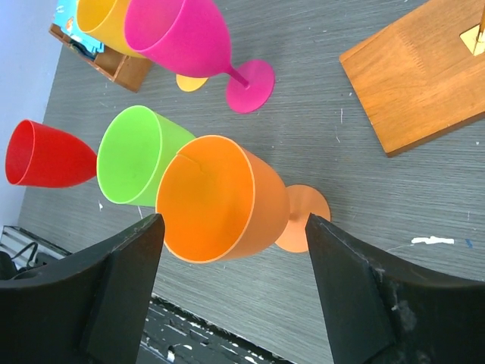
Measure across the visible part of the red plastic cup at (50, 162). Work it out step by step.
True size ≈ 7.4 cm
Opposite edges: (49, 186), (53, 128)
Size in the image = √((53 - 49)² + (186 - 128)²) = 58 px
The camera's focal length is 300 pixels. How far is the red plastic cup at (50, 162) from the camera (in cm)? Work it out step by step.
Distance from the camera = focal length · true size / size in the image = 300 · 7.4 / 58 = 38.3 cm
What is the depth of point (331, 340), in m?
0.107
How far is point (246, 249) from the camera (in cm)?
19.2
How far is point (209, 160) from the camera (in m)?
0.229
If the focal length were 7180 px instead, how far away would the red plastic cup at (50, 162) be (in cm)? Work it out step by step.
Distance from the camera = focal length · true size / size in the image = 7180 · 7.4 / 58 = 916.1 cm
